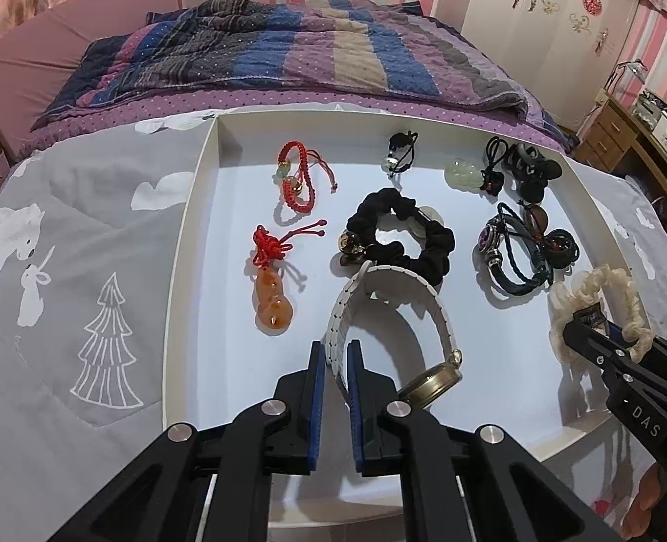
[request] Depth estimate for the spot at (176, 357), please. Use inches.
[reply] 4.4 in
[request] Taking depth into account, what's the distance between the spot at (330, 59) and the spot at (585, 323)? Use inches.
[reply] 39.8 in
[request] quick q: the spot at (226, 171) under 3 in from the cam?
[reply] no
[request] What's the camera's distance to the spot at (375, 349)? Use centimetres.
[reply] 14.9 cm
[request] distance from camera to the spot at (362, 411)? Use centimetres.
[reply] 7.9 cm
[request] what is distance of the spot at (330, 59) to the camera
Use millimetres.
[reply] 821 mm
